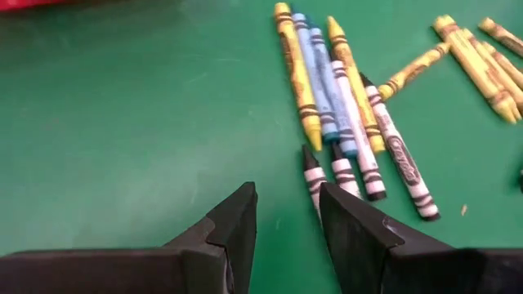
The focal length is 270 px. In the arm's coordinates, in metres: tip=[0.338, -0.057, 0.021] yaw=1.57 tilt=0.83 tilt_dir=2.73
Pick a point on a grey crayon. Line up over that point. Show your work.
Grey crayon: at (311, 167)
Spot straight below the gripper: (274, 202)
Gap right in the picture ≈ 0.015 m
Gap up in the picture ≈ 0.016 m
Picture right, in the arm's axes = (cos(yaw), sin(yaw)) = (cos(1.57), sin(1.57)) = (0.001, 1.000)
Picture up, in the arm's axes = (-sin(yaw), cos(yaw)) = (-1.000, 0.001)
Move = gap right × picture right + gap up × picture up = 0.015 × (0.001, 1.000) + 0.016 × (-1.000, 0.001) = (-0.016, 0.015) m
Target = tip + move = (0.338, -0.057) + (-0.016, 0.015) = (0.322, -0.042) m
Distance to move = √((-0.016)² + 0.015²) = 0.022 m
Already lined up (within 0.02 m)? 0.022 ≥ 0.02, so no
